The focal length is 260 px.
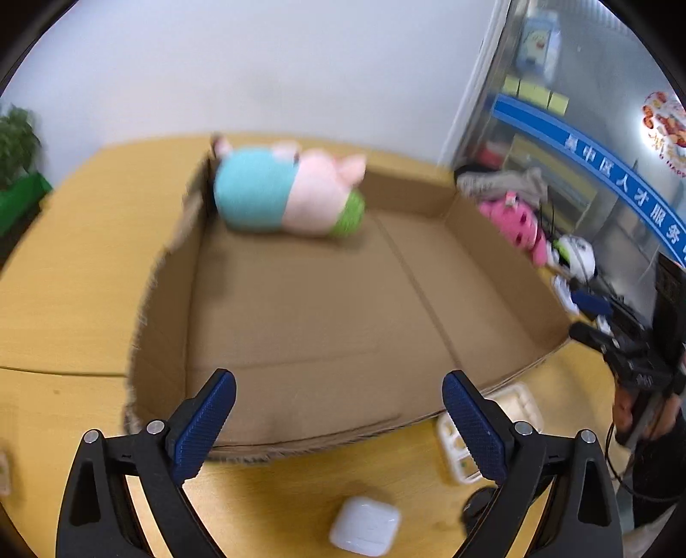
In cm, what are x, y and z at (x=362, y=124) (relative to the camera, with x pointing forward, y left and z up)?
(77.4, -7.5, 59.0)

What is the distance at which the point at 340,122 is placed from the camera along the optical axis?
75.0cm

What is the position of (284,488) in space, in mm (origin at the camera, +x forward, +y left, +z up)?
(139, 38, -130)

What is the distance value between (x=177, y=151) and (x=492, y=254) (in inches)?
28.07

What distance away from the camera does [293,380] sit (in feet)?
0.636

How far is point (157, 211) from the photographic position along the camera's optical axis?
0.995 ft

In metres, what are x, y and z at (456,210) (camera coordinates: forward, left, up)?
(0.444, -0.220, 0.160)

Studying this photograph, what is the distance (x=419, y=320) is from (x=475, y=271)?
18.4 cm

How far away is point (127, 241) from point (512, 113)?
1234 mm

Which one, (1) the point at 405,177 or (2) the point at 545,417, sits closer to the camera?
(2) the point at 545,417

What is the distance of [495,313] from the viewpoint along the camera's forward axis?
32.7 cm

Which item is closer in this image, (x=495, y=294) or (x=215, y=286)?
(x=215, y=286)

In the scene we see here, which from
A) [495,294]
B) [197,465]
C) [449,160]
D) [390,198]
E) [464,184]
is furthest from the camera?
[449,160]

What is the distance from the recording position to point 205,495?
0.118 metres

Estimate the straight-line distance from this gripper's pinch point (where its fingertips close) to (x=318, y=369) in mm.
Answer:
82

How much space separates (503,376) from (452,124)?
1022 mm

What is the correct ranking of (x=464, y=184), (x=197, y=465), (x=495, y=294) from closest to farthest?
(x=197, y=465) → (x=495, y=294) → (x=464, y=184)

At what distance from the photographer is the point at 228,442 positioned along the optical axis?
147mm

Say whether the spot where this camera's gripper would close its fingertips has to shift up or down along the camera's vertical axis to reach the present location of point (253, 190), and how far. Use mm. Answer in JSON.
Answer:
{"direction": "up", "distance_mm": 142}

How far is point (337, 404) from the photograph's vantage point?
0.189m

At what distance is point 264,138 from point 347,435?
768 millimetres

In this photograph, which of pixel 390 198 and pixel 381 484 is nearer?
pixel 381 484

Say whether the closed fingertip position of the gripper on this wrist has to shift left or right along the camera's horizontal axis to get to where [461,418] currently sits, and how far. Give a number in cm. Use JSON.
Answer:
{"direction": "right", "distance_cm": 4.7}

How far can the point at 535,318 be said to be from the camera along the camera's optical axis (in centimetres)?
30.2

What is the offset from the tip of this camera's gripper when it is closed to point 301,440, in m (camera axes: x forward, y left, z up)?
(0.033, 0.027, -0.067)

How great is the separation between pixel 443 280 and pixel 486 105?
984 mm

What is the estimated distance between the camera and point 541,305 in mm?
294
